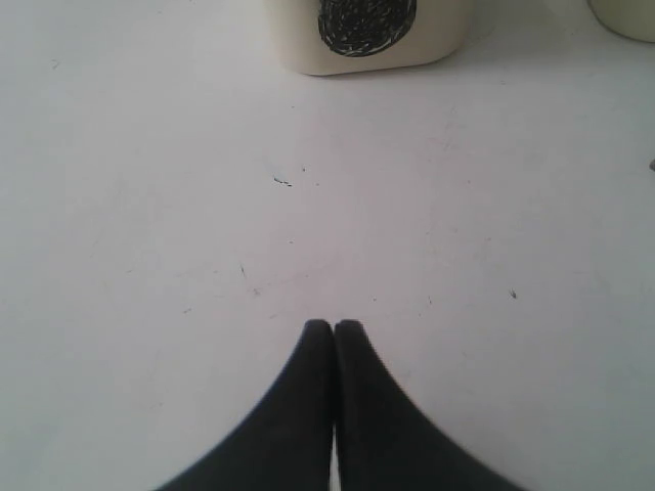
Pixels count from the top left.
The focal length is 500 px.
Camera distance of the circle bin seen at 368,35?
In this image, the depth of the circle bin seen at 368,35 is roughly 13.1 inches.
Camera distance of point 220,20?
In this image, the depth of point 220,20 is roughly 17.2 inches.
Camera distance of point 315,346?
In this image, the depth of point 315,346 is roughly 4.0 inches.
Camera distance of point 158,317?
In this image, the depth of point 158,317 is roughly 9.7 inches.
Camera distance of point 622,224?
In this image, the depth of point 622,224 is roughly 10.5 inches.
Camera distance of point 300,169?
In this image, the depth of point 300,169 is roughly 12.2 inches.
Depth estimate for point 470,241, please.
In camera coordinates, point 470,241 has a depth of 10.4 inches.
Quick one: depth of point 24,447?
The camera sees point 24,447 at a depth of 8.2 inches.
